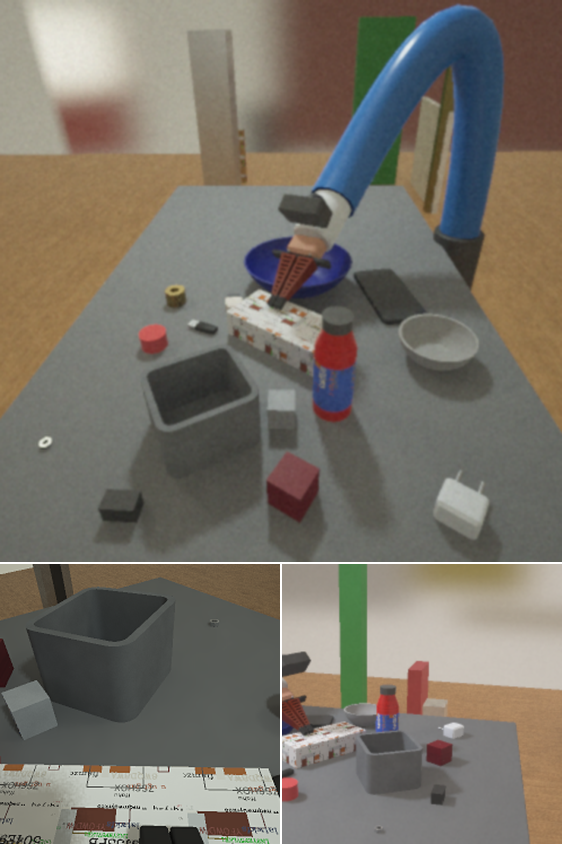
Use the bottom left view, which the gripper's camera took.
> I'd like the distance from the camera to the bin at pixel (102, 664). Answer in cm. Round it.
19 centimetres
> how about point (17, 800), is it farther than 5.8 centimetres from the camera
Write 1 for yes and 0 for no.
1
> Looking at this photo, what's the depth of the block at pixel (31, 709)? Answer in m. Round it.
0.19 metres
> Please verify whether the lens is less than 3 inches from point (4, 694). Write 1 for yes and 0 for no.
0
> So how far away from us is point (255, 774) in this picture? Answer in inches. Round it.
5 inches
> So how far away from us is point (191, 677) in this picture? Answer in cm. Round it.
26 centimetres
